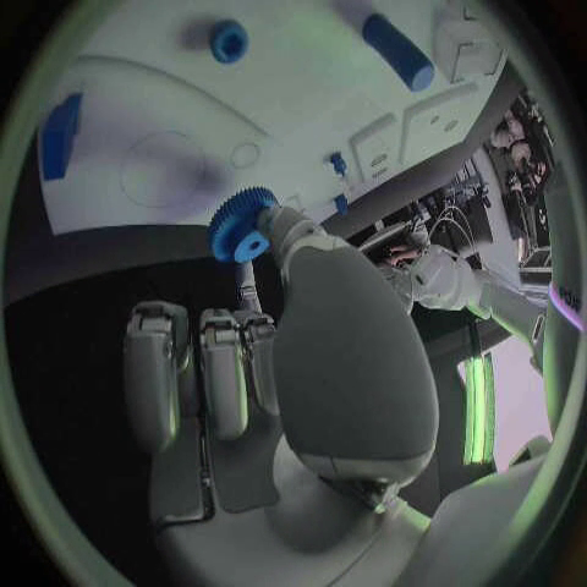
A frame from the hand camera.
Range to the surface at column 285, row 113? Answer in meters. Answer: 0.08 m.
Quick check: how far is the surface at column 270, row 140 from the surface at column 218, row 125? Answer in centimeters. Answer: 4 cm.
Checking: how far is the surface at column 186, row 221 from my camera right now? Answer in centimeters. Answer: 14 cm.
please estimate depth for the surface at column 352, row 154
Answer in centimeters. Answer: 15 cm.
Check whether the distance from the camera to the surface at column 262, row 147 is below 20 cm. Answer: Yes.
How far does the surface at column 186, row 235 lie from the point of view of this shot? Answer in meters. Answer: 0.17 m.
